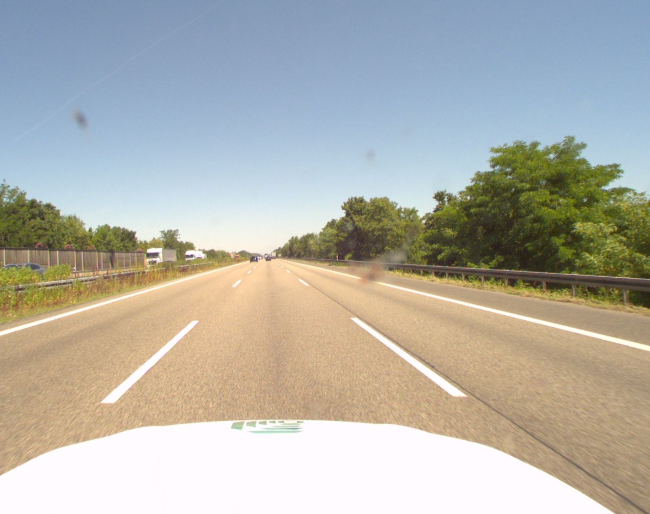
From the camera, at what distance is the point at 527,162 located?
27.4 metres

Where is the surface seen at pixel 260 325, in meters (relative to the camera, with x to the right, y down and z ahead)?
(-1.50, 1.49, 9.86)

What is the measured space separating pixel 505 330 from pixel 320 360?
4.44m

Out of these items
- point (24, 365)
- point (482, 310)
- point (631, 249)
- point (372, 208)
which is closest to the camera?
point (24, 365)

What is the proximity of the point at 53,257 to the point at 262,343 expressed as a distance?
59.2 meters

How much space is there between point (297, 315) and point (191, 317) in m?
2.70

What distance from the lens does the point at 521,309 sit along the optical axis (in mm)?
12616

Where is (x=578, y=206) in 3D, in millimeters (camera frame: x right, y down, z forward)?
(13418, -2715, 26564)

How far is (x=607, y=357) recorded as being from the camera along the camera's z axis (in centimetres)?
696

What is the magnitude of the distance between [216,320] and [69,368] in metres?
4.72

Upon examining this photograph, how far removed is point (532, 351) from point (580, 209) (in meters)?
21.1

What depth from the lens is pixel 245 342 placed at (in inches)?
310

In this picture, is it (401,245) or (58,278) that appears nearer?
(58,278)

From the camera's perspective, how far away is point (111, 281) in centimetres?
1921

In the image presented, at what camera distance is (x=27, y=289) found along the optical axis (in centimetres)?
1388

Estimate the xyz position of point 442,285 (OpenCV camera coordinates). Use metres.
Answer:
(5.19, 1.28, 21.65)

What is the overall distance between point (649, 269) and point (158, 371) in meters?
15.0

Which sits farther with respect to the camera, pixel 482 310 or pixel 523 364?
pixel 482 310

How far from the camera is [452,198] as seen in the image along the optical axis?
38.0 meters

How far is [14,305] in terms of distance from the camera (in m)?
12.1

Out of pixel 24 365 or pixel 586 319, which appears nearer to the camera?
pixel 24 365

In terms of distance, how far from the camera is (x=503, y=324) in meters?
9.95

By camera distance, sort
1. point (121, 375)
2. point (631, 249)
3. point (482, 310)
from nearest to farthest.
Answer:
point (121, 375), point (482, 310), point (631, 249)
